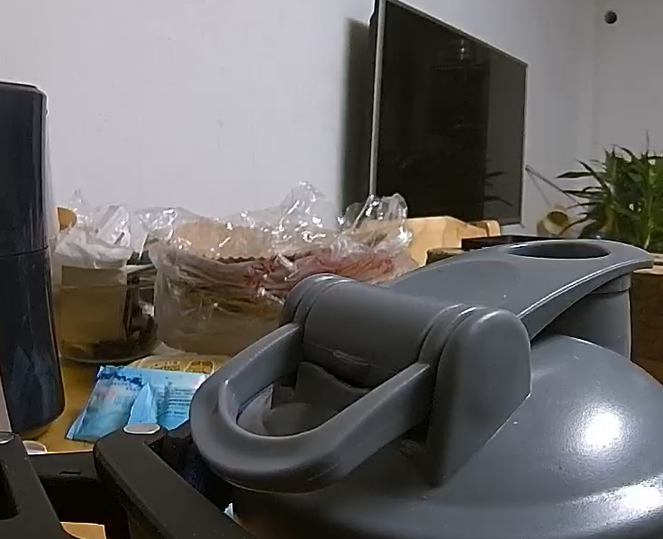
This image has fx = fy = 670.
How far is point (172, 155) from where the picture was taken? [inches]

46.5 inches

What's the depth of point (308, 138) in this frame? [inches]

58.7 inches

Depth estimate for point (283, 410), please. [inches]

4.0 inches

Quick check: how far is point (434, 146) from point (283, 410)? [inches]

70.7 inches

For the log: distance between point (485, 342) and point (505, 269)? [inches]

1.1 inches

